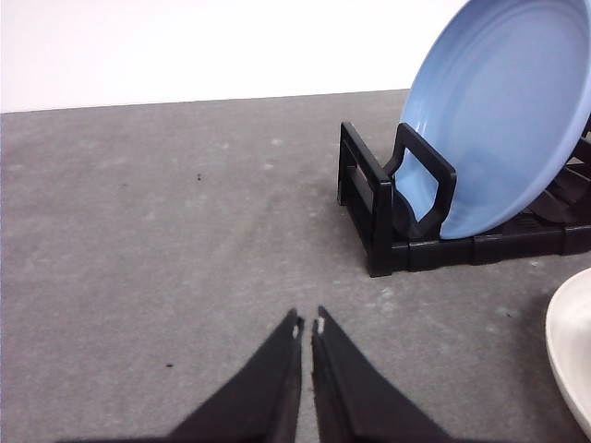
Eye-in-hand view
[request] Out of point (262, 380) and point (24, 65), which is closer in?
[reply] Point (262, 380) is nearer the lens.
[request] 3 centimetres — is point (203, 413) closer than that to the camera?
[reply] No
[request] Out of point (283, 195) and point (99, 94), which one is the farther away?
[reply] Point (99, 94) is the farther one.
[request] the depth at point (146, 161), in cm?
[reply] Its depth is about 49.3 centimetres.
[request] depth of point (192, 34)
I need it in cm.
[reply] Roughly 63.6 centimetres.
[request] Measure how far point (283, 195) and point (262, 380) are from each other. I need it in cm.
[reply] It comes to 34.2 centimetres.
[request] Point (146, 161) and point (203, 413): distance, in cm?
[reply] 46.3 centimetres or so.
